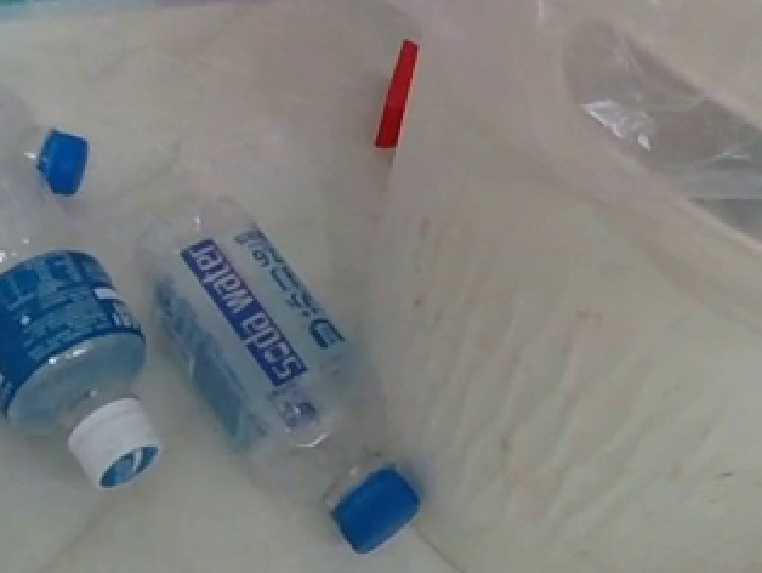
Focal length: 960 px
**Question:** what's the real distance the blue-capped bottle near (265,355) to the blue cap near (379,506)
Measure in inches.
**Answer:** Looks like 2.9 inches.

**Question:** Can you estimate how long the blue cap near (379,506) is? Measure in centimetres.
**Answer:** 3.2 centimetres.

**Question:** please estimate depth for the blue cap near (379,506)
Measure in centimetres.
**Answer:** 36.4 centimetres, roughly.

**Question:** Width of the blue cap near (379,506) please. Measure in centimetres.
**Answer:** 2.3 centimetres wide.

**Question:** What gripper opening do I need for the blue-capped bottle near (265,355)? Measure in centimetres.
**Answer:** Just about 6.0 centimetres.

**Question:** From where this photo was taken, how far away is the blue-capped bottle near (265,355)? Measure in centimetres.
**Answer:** 38.4 centimetres.

